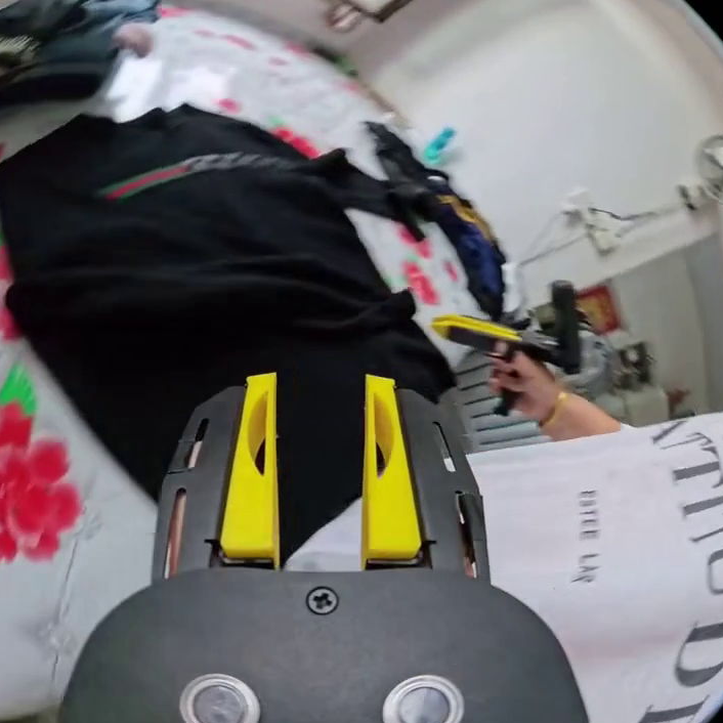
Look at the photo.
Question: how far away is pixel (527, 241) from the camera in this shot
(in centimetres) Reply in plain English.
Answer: In this image, the depth of pixel (527, 241) is roughly 118.1 centimetres.

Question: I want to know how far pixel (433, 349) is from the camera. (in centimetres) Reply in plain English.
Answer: In this image, the depth of pixel (433, 349) is roughly 44.8 centimetres.

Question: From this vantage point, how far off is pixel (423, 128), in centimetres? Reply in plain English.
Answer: The distance between the lens and pixel (423, 128) is 126.5 centimetres.

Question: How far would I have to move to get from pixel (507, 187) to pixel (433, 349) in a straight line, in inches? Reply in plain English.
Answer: The Euclidean distance from pixel (507, 187) to pixel (433, 349) measures 47.9 inches.

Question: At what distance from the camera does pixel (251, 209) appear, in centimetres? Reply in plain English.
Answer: Pixel (251, 209) is at a depth of 29.6 centimetres.

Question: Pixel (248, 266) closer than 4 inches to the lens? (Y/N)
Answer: N.

